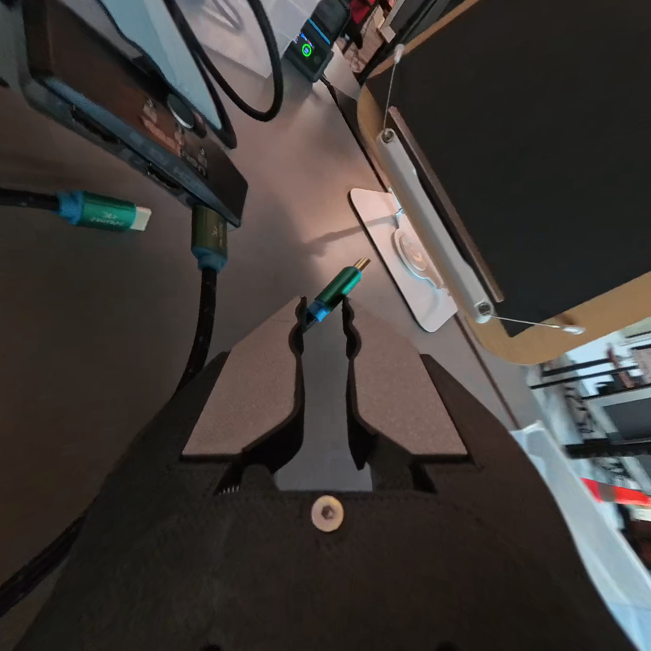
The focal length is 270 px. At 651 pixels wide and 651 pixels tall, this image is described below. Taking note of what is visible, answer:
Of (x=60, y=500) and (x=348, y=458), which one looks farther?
(x=348, y=458)

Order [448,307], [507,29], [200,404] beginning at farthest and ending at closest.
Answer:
[448,307] → [507,29] → [200,404]

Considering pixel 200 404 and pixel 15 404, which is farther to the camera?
pixel 15 404

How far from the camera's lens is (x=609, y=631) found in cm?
4.1

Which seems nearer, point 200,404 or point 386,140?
point 200,404

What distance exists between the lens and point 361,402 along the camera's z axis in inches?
3.03

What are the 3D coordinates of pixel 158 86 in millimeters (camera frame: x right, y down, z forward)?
(-75, -108, 125)

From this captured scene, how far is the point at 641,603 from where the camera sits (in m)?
0.229

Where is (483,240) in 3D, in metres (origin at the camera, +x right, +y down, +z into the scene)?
(0.151, -0.081, 0.261)

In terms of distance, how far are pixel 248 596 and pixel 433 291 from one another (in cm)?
43.0

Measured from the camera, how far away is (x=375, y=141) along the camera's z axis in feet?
0.925

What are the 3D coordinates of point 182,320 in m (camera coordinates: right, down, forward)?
(-0.086, -0.003, 0.166)

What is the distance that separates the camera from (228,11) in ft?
0.866

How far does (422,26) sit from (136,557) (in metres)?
0.943

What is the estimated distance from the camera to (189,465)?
61 millimetres

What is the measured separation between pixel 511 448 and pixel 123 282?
0.614 ft

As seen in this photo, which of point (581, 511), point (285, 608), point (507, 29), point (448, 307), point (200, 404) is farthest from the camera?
point (448, 307)

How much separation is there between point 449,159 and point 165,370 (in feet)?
0.978

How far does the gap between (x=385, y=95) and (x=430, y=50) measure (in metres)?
0.055

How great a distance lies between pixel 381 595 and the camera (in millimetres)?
41

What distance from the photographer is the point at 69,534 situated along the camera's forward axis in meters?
0.082

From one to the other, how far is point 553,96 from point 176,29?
31.1 cm

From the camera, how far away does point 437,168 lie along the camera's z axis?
10.41 inches
